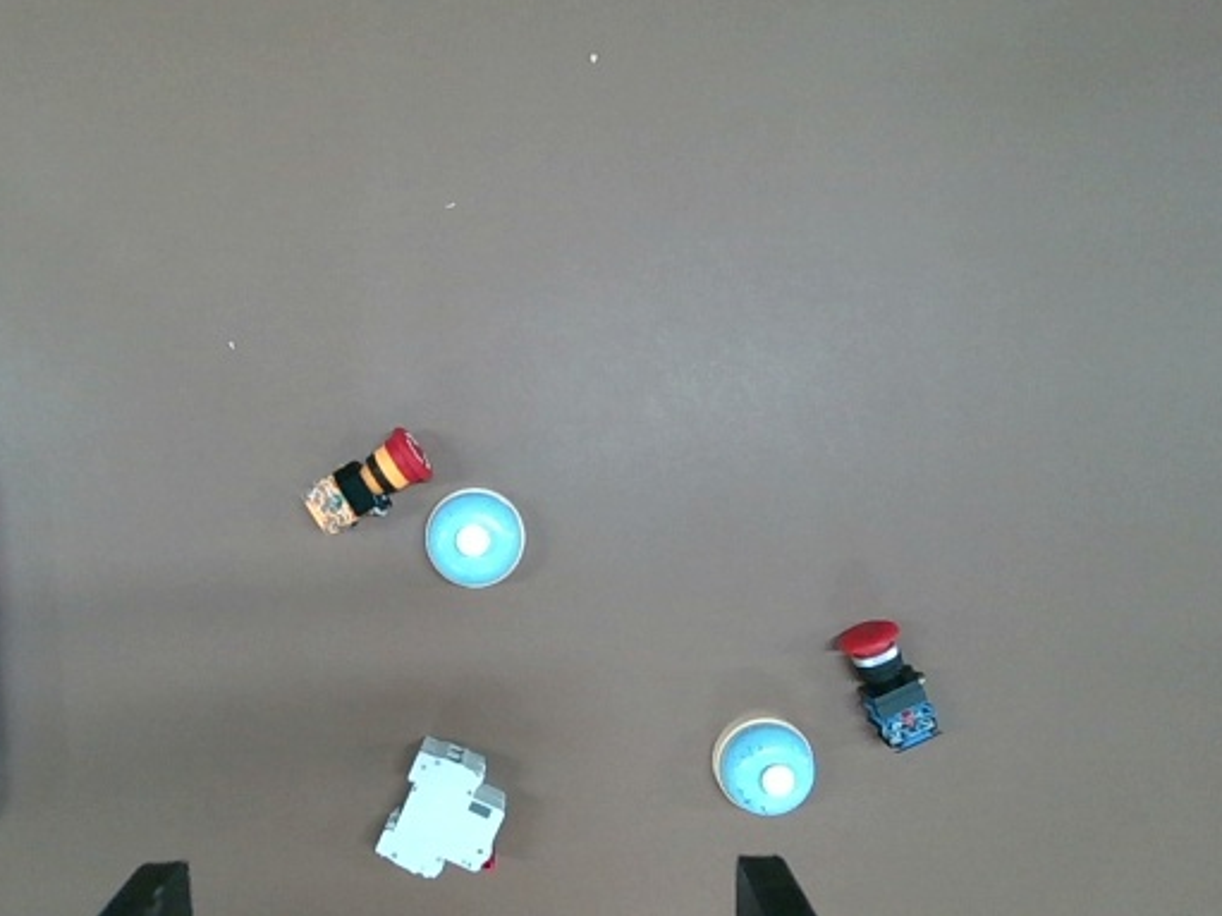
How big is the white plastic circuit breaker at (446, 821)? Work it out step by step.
Physical span ≈ 8.3 cm
Edges: (422, 874), (477, 755)
Span in pixels = √((477 - 422)² + (874 - 755)²) = 131 px
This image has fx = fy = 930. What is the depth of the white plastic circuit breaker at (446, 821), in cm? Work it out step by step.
Depth = focal length × physical span / span in pixels = 930 × 8.3 / 131 = 58.9 cm
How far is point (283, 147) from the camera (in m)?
0.584
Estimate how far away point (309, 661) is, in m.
0.614
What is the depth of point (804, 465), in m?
0.597
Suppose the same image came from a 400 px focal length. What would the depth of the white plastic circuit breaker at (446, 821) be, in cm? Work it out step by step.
Depth = focal length × physical span / span in pixels = 400 × 8.3 / 131 = 25.3 cm
